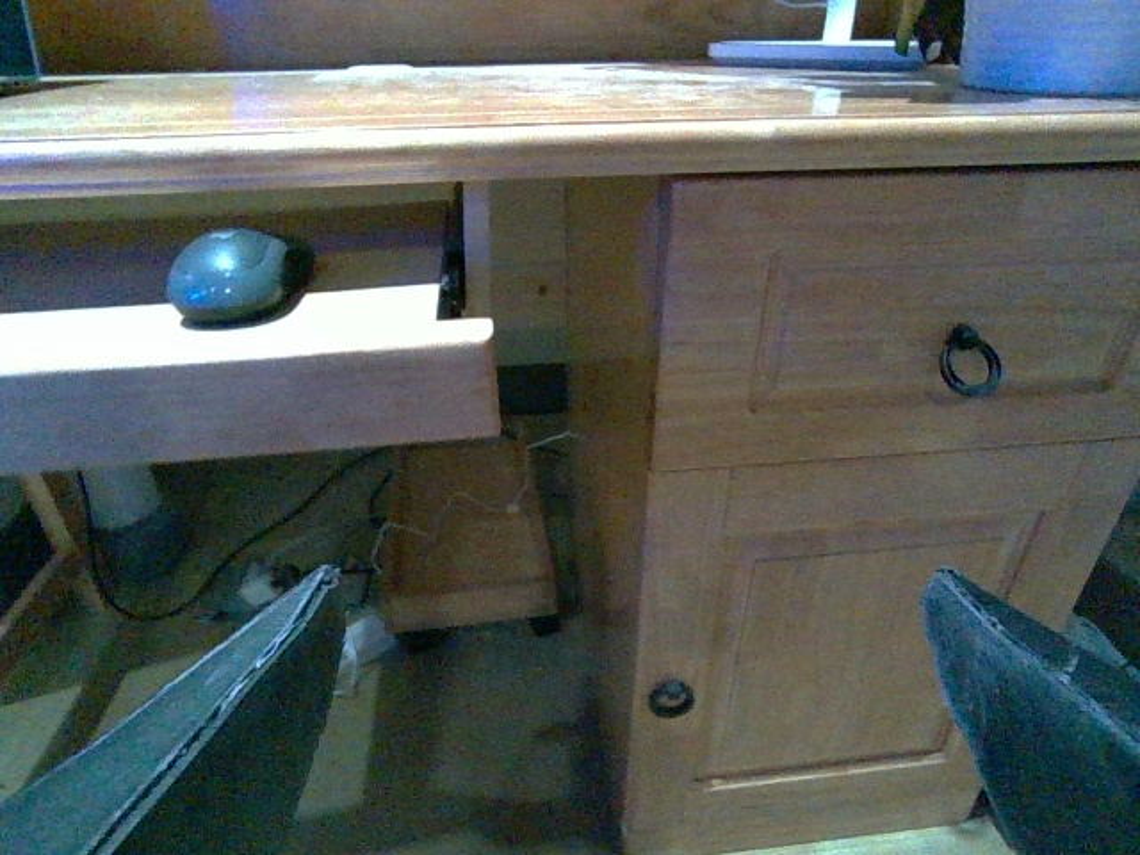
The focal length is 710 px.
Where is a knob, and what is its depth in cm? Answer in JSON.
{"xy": [672, 697], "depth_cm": 62.3}
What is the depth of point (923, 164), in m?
0.39
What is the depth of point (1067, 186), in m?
0.41
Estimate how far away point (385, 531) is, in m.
1.14
